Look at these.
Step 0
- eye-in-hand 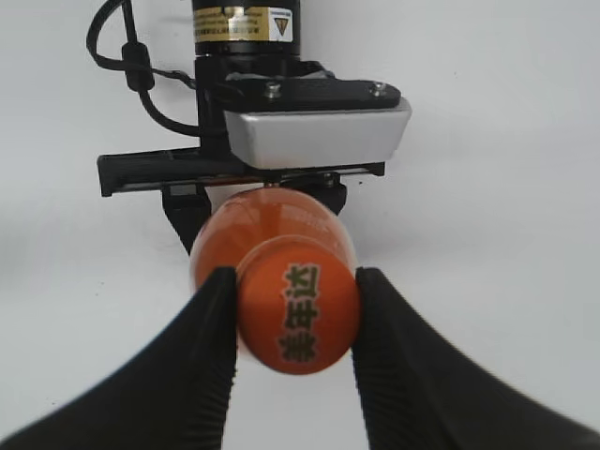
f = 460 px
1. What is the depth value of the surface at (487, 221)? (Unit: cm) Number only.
37.4
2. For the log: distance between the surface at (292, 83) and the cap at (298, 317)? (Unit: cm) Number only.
10.4
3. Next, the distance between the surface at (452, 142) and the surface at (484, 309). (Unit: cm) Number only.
13.6
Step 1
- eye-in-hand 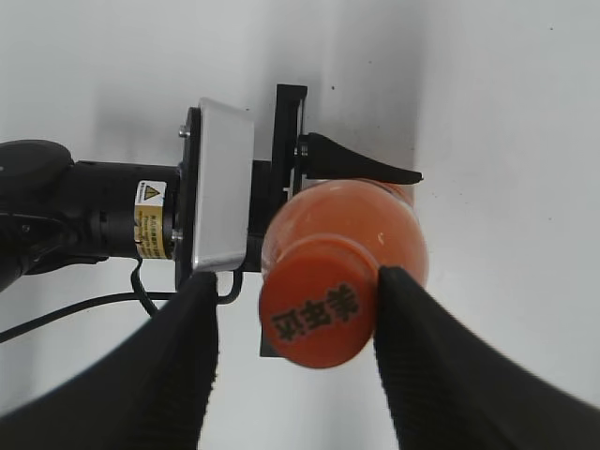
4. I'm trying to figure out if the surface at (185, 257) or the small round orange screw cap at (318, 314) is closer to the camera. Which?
small round orange screw cap at (318, 314)
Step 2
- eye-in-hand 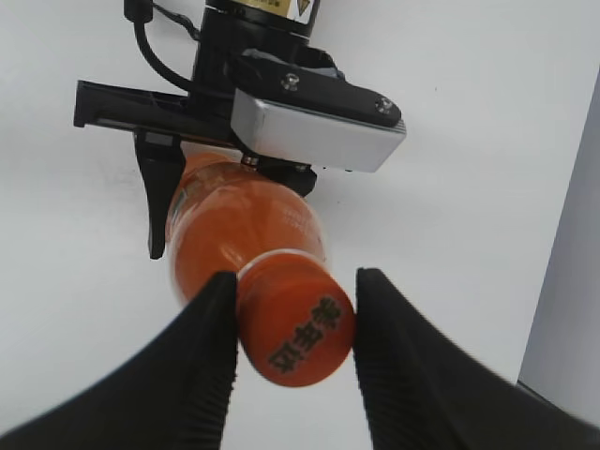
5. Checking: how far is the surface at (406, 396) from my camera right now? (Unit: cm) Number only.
7.5
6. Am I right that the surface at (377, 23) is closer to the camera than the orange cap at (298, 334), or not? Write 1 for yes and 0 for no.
0
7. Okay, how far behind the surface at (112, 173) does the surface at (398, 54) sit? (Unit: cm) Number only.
5.0
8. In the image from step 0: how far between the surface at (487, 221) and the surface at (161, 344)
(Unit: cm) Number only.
34.0
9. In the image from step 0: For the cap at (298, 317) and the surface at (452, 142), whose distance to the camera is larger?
surface at (452, 142)
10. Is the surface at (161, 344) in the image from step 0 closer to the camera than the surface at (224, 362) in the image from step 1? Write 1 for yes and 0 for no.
1
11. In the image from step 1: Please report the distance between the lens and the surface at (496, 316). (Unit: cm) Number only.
32.9
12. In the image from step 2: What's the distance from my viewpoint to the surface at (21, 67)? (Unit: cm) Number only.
28.8
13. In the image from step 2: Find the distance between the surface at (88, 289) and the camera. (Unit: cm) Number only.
32.1
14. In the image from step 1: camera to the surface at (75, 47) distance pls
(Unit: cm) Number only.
37.7
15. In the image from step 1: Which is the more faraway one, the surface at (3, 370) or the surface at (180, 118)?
surface at (3, 370)
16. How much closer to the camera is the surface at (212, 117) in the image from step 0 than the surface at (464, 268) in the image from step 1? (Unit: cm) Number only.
11.0
